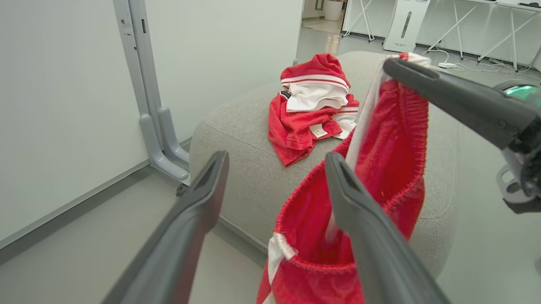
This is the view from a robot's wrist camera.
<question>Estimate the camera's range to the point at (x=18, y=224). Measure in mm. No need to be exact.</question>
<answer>536 mm</answer>
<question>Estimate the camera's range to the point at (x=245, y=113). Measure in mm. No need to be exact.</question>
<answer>530 mm</answer>
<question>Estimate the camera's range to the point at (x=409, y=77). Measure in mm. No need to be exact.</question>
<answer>138 mm</answer>
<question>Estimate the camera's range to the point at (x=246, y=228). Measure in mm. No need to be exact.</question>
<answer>531 mm</answer>
